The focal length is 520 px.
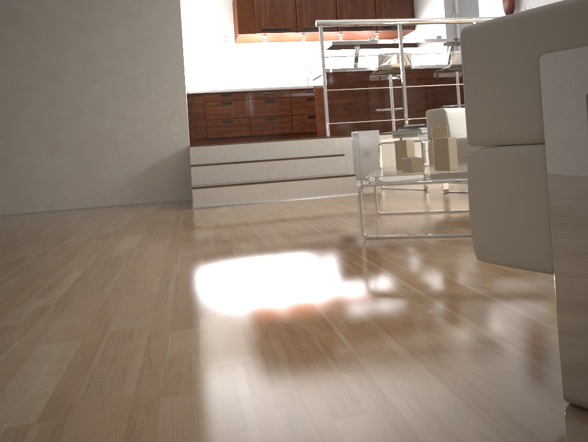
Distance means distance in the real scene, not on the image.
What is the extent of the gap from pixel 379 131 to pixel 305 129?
1.77 metres

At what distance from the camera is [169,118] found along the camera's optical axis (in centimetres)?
432

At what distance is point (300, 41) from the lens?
26.2 ft

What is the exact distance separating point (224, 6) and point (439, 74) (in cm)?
370

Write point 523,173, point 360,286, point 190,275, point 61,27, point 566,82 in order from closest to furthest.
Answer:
1. point 566,82
2. point 523,173
3. point 360,286
4. point 190,275
5. point 61,27

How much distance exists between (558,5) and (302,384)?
2.32ft

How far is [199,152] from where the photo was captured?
416cm

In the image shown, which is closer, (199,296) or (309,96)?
(199,296)

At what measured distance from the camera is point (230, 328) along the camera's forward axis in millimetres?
1217

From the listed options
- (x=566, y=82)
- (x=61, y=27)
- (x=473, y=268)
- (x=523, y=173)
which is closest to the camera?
(x=566, y=82)

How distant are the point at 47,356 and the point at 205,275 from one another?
0.64 m

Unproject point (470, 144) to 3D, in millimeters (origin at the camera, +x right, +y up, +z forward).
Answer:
(290, 124, 851)

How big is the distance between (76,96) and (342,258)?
10.6 ft

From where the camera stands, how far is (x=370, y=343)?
3.52ft

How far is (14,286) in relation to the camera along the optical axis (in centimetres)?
177

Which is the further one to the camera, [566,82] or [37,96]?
[37,96]

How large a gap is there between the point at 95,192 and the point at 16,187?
0.59 meters

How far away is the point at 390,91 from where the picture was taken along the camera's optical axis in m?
5.56

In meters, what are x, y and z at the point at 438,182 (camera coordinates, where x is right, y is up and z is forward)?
(0.56, 0.15, 2.05)

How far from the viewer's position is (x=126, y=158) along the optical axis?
4.30m

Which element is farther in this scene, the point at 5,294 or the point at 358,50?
the point at 358,50

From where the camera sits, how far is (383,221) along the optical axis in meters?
2.59

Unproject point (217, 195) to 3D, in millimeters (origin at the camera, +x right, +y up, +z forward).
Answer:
(-542, 184, 3739)
